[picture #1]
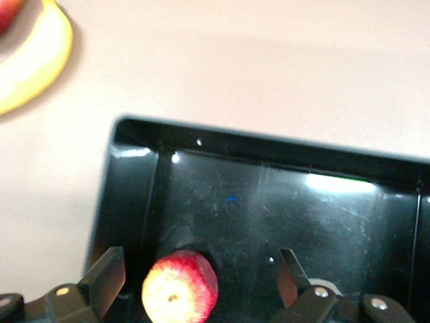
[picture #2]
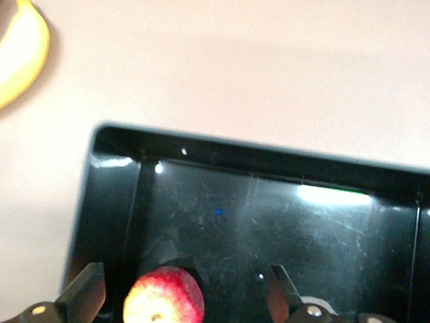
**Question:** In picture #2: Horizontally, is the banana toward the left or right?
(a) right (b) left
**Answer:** b

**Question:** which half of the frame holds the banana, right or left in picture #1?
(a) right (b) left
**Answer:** b

